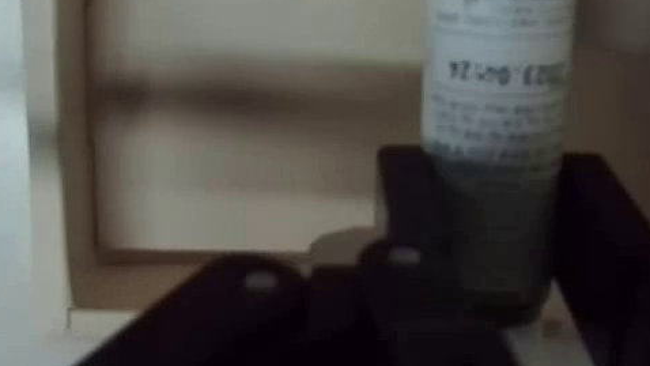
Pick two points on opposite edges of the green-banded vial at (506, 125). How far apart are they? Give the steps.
Actual size ≈ 2.3 cm
Opposite edges: (421, 121), (564, 128)
Size in pixels = sqrt((564 - 421)^2 + (128 - 121)^2) = 143 px
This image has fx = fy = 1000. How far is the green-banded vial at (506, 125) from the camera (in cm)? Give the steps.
Distance from the camera = focal length * actual size / size in pixels = 1000 * 2.3 / 143 = 16.1 cm
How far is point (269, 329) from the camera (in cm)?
11.2
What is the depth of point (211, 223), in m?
0.206
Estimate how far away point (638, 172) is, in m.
0.209
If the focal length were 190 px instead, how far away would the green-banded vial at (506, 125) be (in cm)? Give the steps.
Distance from the camera = focal length * actual size / size in pixels = 190 * 2.3 / 143 = 3.1 cm
